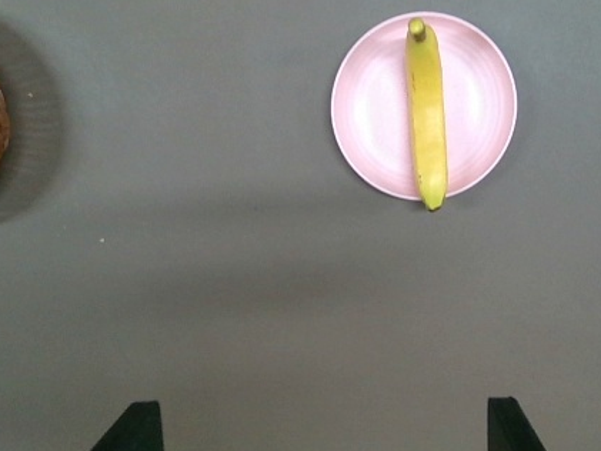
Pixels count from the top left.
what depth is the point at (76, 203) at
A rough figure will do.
Roughly 68 cm from the viewpoint.
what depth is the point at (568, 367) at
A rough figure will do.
Roughly 62 cm from the viewpoint.
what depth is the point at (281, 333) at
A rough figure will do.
Roughly 67 cm from the viewpoint.
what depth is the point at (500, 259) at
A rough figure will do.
Roughly 61 cm from the viewpoint.
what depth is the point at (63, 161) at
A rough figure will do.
Roughly 67 cm from the viewpoint.
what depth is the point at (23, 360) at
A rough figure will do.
Roughly 73 cm from the viewpoint.
